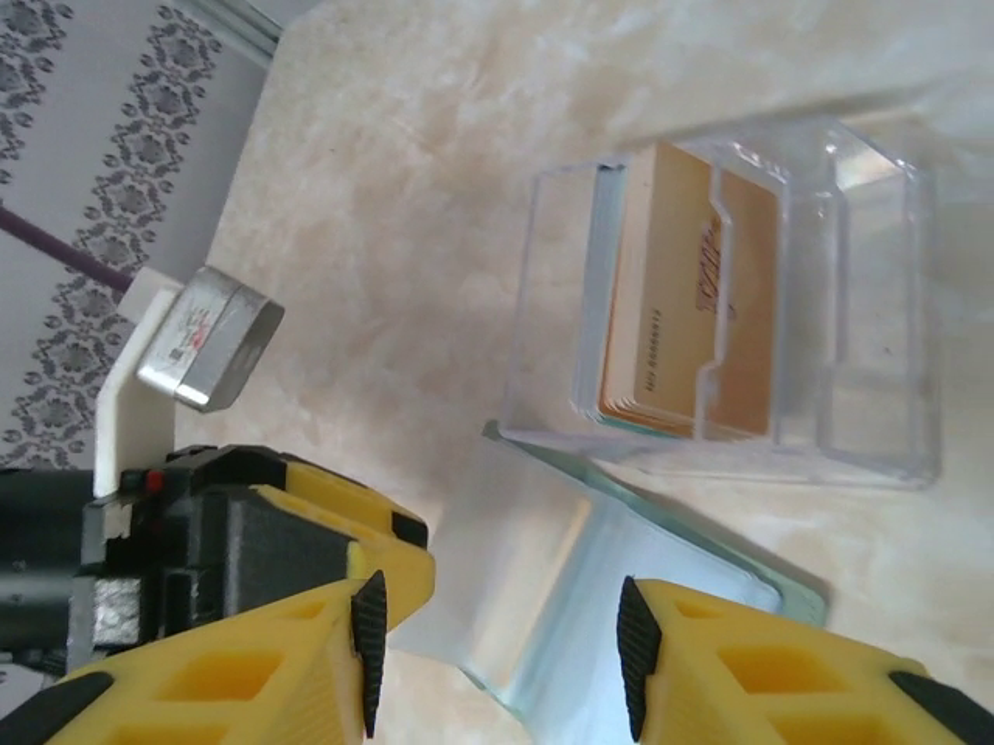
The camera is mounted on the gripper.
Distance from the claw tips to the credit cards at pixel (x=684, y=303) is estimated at 12.2 centimeters.
